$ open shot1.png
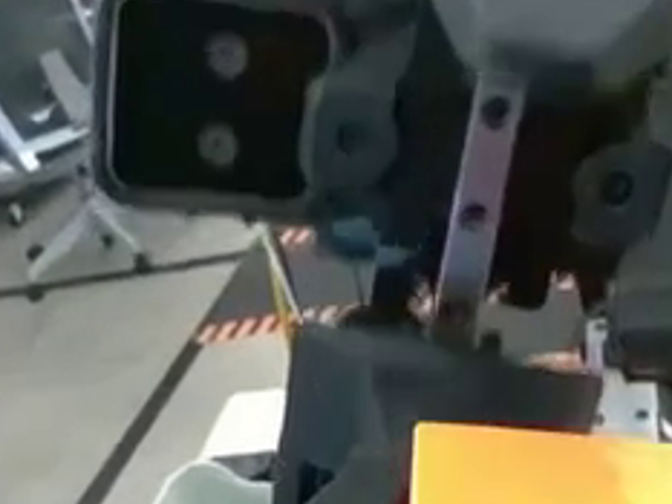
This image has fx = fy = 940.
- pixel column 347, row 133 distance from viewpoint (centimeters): 19
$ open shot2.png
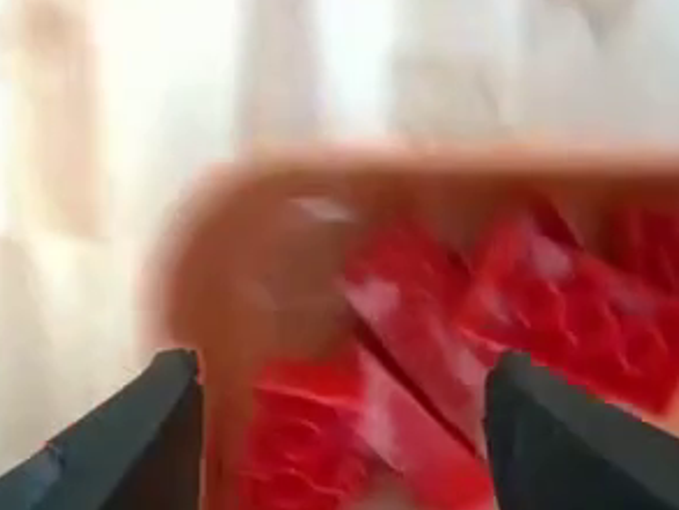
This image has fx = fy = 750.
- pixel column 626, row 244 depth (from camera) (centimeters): 23
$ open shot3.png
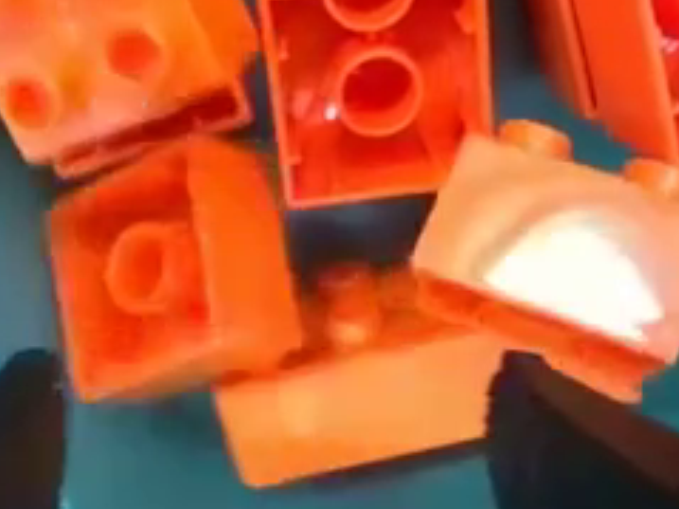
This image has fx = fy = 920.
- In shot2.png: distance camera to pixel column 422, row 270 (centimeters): 22
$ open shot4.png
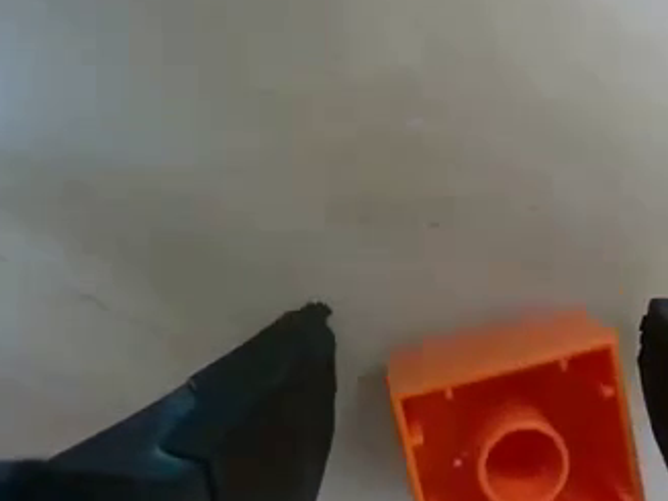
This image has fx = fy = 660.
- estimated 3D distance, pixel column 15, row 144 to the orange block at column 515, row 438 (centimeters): 9
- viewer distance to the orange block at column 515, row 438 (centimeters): 9
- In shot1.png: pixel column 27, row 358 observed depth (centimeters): 311
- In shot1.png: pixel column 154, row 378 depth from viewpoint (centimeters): 273
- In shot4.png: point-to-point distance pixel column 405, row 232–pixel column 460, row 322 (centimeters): 2
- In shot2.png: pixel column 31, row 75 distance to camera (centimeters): 23
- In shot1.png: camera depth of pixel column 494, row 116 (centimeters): 17
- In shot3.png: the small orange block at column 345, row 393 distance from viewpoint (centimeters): 14
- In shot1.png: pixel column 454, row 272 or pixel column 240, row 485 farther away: pixel column 240, row 485
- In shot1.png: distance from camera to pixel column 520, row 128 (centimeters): 17
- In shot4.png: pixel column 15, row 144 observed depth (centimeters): 11
